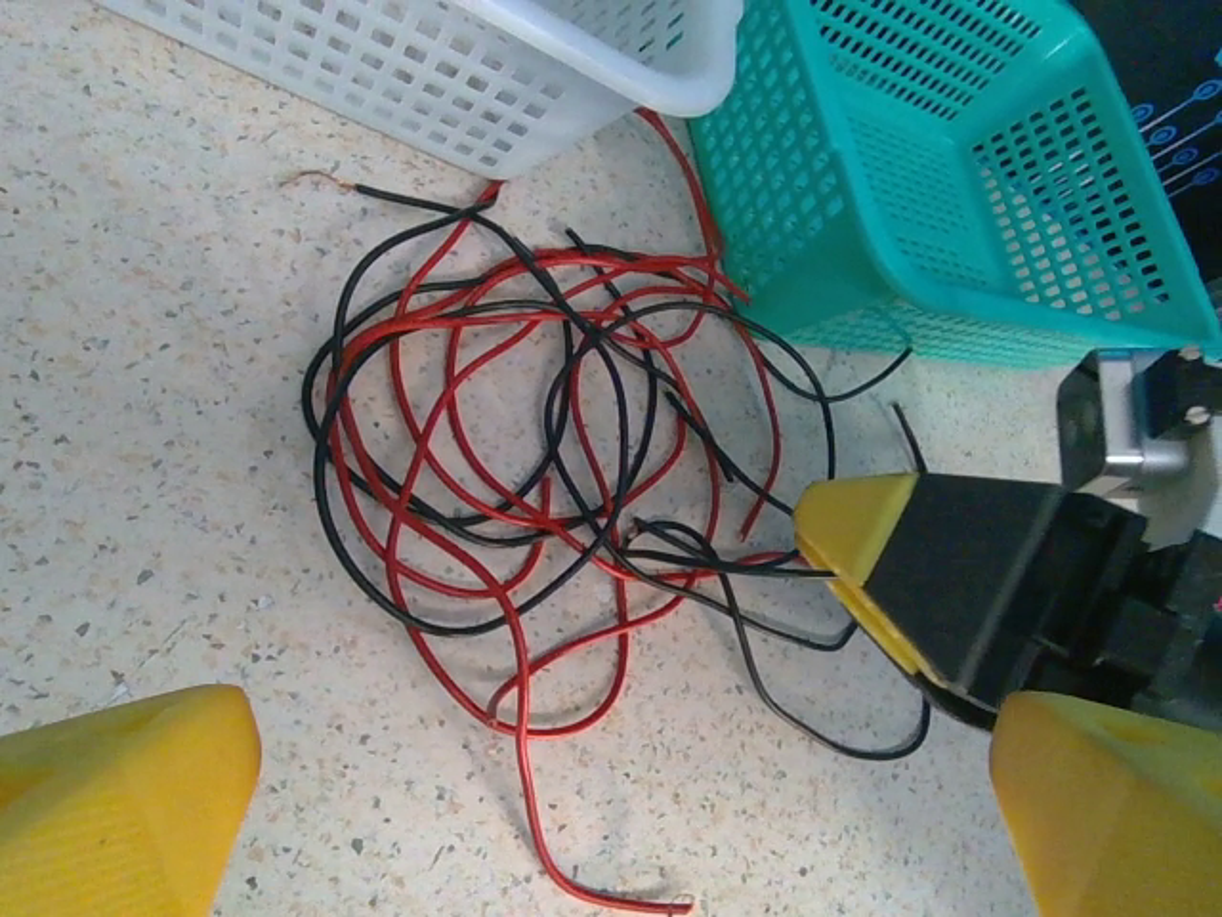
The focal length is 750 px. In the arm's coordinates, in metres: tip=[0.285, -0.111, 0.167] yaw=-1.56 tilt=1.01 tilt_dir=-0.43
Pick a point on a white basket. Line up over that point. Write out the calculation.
White basket: at (489, 85)
Where the gripper would land: (317, 751)
Error right in the image: about 0.006 m
Error up in the image: about 0.201 m
Image right, in the arm's axes = (cos(yaw), sin(yaw)) = (cos(-1.56), sin(-1.56)) = (0.011, -1.000)
Image up, in the arm's axes = (-sin(yaw), cos(yaw)) = (1.000, 0.011)
Move = error right * image right + error up * image up = 0.006 * (0.011, -1.000) + 0.201 * (1.000, 0.011) = (0.201, -0.004) m
Target = tip + move = (0.285, -0.111) + (0.201, -0.004) = (0.486, -0.115) m
Length of the move = sqrt(0.201^2 + (-0.004)^2) = 0.201 m
Lined up to begin with (within 0.02 m)? 0.201 >= 0.02, so no
